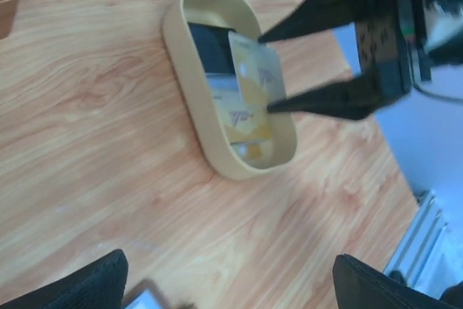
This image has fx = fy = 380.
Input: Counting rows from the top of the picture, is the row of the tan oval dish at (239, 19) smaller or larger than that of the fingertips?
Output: Smaller.
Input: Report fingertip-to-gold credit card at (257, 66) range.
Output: About 0.203 meters.
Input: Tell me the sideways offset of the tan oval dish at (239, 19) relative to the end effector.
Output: Right: 0.003 meters.
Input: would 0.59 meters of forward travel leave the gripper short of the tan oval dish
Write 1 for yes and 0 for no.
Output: 0
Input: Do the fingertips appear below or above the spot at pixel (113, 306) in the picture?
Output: Above.
